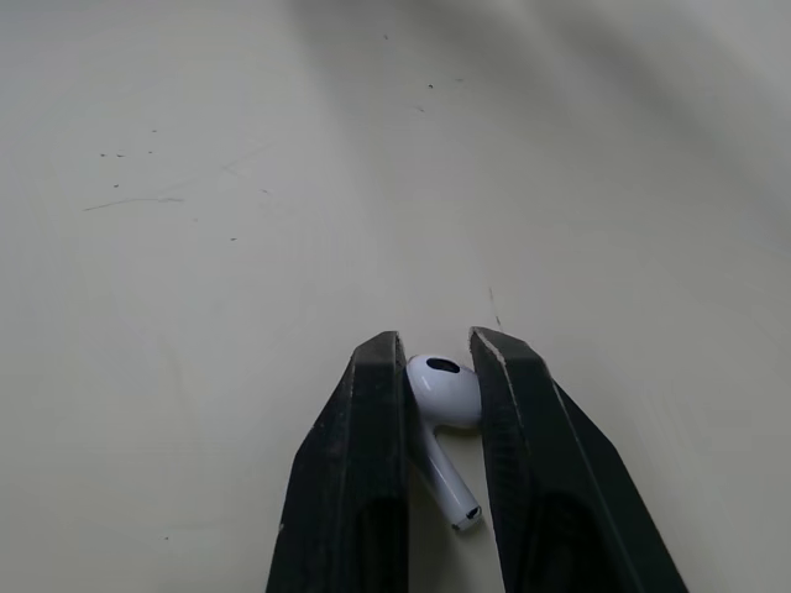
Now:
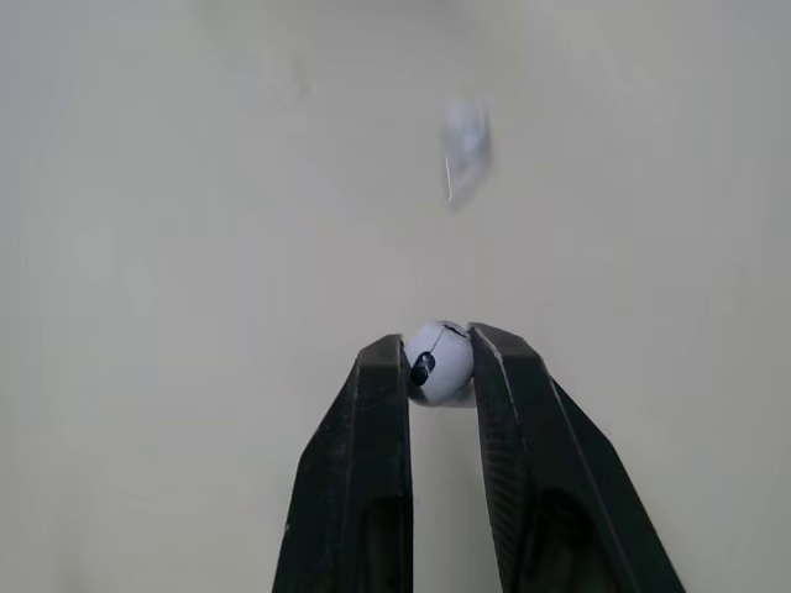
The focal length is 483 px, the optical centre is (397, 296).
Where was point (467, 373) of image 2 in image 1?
moved
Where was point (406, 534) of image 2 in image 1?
on the gripper
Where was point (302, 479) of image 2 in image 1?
on the gripper
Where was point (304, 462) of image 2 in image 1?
on the gripper
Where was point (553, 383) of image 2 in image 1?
on the gripper
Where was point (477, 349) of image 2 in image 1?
on the gripper
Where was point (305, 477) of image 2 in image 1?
on the gripper
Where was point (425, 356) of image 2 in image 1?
moved
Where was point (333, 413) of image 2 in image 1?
on the gripper
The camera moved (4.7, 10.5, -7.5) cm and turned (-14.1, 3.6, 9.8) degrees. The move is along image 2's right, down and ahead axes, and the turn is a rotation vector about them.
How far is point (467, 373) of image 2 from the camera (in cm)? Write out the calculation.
In image 1: it moved, so can't triangulate
Estimated depth ≈ 9.2 cm
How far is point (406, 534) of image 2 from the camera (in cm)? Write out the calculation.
In image 1: it moves with the camera, so can't triangulate
Estimated depth ≈ 6.2 cm
